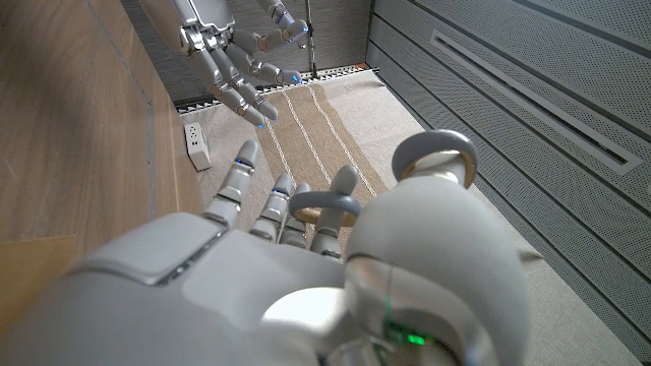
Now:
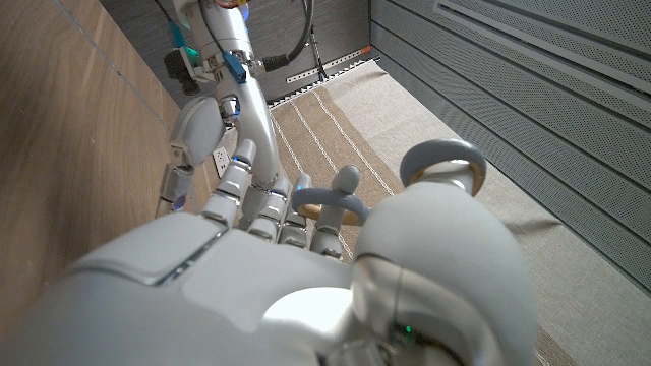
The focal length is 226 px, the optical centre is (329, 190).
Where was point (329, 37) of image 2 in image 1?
[326, 45]
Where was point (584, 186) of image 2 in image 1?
[547, 229]
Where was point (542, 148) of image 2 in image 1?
[514, 188]
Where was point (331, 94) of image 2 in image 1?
[326, 92]
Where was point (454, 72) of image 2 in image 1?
[442, 103]
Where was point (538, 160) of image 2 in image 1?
[509, 198]
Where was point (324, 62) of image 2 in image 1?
[319, 68]
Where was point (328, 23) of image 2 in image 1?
[328, 32]
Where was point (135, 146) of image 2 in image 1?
[77, 69]
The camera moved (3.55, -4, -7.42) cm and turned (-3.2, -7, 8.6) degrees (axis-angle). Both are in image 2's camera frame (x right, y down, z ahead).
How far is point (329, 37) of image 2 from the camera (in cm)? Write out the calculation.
In image 1: (326, 45)
Lens distortion: small, but non-square pixels can throw off triangulation
Depth by eye: about 196.9 cm
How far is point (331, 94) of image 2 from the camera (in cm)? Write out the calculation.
In image 1: (326, 92)
Lens distortion: small, but non-square pixels can throw off triangulation
Depth by eye: about 102.0 cm
